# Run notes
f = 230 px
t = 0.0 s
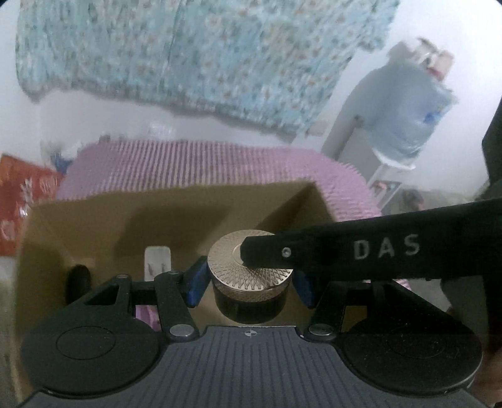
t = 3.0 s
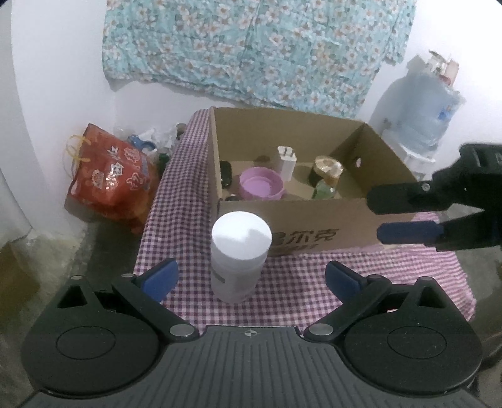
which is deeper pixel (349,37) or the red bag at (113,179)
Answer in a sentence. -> Of pixel (349,37) and the red bag at (113,179), the camera is farther from pixel (349,37).
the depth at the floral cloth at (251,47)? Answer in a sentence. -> Along the camera's viewing axis, the floral cloth at (251,47) is 0.792 m out.
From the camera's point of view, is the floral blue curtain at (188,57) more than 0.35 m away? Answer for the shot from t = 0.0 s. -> Yes.
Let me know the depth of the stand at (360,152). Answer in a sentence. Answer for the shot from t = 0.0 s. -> The camera is separated from the stand at (360,152) by 0.911 m.
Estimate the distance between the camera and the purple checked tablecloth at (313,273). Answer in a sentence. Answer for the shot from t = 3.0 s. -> The purple checked tablecloth at (313,273) appears at a camera distance of 0.287 m.
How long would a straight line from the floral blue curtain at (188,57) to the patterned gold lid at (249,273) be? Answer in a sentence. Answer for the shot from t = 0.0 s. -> The 3D distance between the floral blue curtain at (188,57) and the patterned gold lid at (249,273) comes to 0.743 m.
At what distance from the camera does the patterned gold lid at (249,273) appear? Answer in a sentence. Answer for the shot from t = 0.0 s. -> The patterned gold lid at (249,273) has a depth from the camera of 0.124 m.
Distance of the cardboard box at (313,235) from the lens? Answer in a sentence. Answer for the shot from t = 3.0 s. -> The distance between the camera and the cardboard box at (313,235) comes out to 0.275 m.
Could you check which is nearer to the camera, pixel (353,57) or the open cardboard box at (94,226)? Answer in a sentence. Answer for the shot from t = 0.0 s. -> The nearer to the camera, of pixel (353,57) and the open cardboard box at (94,226), is the open cardboard box at (94,226).
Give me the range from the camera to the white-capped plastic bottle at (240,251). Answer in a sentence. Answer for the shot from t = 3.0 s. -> Looking through the camera, the white-capped plastic bottle at (240,251) is about 0.176 m away.
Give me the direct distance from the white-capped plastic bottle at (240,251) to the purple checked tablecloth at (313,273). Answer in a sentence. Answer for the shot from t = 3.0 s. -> distance from the white-capped plastic bottle at (240,251) to the purple checked tablecloth at (313,273) is roughly 0.151 m
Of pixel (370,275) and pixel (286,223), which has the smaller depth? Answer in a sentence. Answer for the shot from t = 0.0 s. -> Looking at pixel (370,275) and pixel (286,223), the camera sits closer to pixel (370,275).
